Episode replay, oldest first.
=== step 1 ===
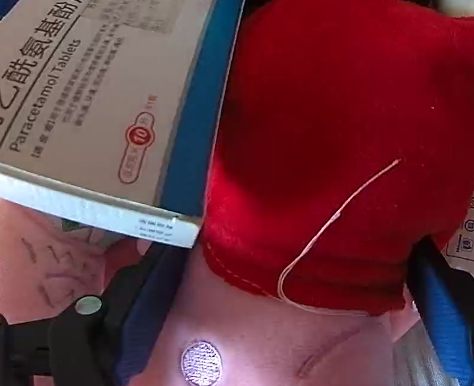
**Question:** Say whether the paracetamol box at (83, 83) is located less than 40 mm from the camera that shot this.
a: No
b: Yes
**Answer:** a

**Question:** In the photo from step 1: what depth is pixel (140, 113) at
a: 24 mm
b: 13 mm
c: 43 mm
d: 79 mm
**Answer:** d

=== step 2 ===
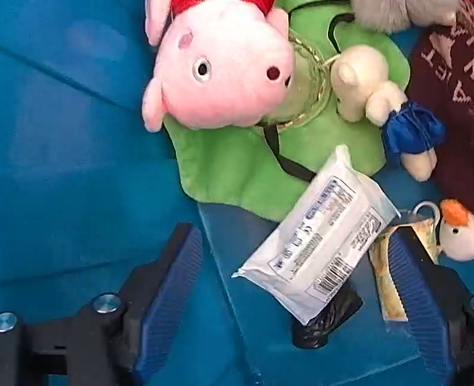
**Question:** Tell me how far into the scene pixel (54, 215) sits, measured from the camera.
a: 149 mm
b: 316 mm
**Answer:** a

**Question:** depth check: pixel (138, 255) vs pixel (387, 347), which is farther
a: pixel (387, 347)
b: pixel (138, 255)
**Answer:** a

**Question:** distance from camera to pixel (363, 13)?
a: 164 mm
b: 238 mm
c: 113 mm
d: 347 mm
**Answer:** b

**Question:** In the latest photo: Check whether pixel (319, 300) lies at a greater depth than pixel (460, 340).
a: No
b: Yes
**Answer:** b

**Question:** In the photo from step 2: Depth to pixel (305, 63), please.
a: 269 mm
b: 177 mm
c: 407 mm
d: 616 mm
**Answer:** a

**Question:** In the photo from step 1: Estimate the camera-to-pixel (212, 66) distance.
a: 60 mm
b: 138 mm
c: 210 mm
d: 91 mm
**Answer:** d

